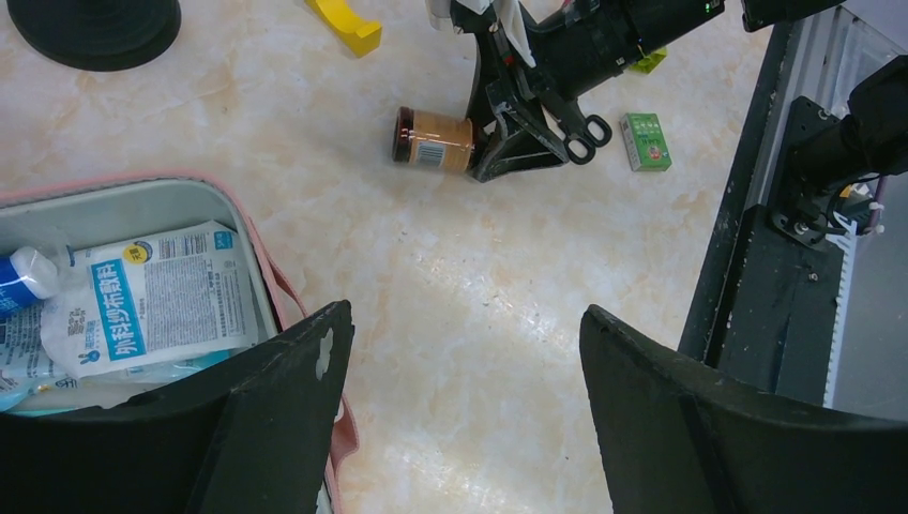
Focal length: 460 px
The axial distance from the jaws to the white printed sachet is 8.3 centimetres.
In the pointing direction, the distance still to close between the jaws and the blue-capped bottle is 7.0 centimetres.
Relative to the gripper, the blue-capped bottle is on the left.
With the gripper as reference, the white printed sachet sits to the left.
